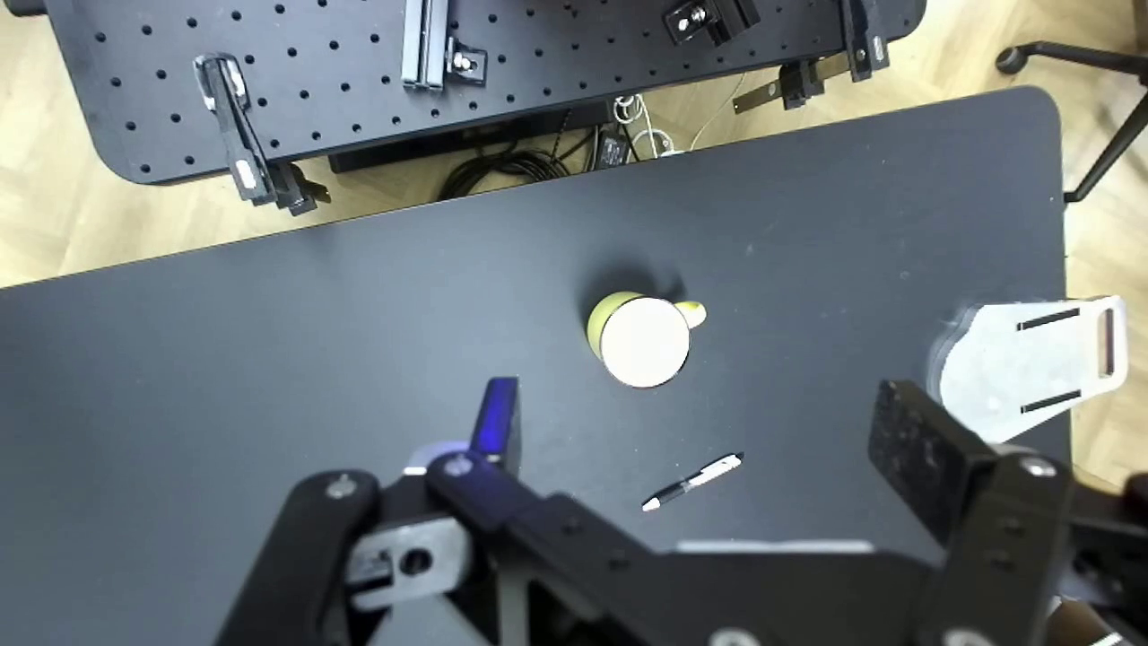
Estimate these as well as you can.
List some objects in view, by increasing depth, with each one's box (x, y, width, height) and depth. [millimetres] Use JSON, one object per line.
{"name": "black toggle clamp", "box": [195, 54, 135, 161], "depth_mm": 476}
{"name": "black perforated metal board", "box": [47, 0, 795, 184], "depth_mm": 499}
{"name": "black toggle clamp", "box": [733, 0, 156, 114], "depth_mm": 568}
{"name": "yellow mug", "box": [587, 292, 120, 96], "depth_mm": 661}
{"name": "black and white pen", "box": [641, 452, 103, 59], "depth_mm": 800}
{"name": "black power adapter", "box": [596, 129, 33, 41], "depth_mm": 1375}
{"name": "black office chair", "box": [996, 41, 152, 162], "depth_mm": 1669}

